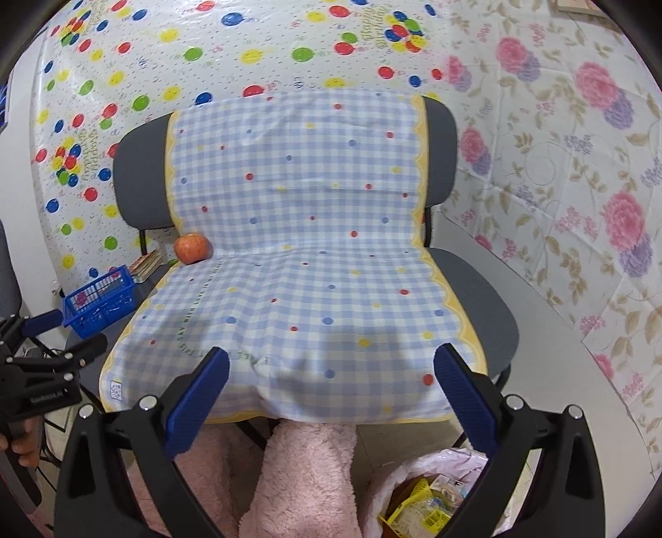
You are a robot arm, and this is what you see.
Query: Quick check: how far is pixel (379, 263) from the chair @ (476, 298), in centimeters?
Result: 20.0
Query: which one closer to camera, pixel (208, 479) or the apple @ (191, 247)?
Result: pixel (208, 479)
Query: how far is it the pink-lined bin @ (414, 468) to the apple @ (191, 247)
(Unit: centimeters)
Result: 61.4
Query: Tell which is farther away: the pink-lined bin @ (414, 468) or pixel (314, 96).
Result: pixel (314, 96)
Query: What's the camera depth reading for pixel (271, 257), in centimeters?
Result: 53.0
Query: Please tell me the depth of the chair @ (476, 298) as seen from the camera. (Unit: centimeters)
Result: 38.3
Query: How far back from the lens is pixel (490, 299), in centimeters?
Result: 37.9
